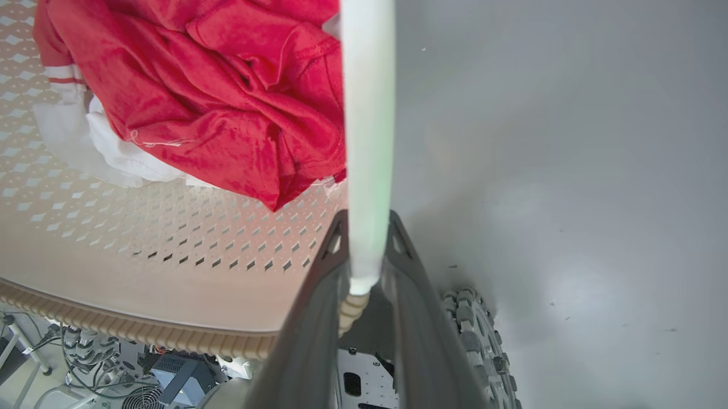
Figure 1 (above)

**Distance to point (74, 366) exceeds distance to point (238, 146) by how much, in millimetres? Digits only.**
498

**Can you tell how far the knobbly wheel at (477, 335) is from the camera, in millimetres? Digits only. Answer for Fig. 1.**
345

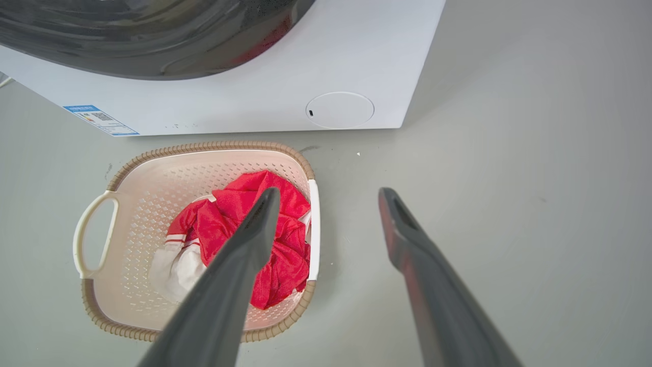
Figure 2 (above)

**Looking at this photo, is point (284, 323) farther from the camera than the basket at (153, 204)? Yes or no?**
No

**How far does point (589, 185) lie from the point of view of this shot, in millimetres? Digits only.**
424

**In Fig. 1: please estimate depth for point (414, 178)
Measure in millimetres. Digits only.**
365

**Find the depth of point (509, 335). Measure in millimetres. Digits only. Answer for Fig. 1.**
512

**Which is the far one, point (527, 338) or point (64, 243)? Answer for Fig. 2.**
point (64, 243)

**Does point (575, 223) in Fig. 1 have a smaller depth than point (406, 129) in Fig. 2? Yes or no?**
Yes

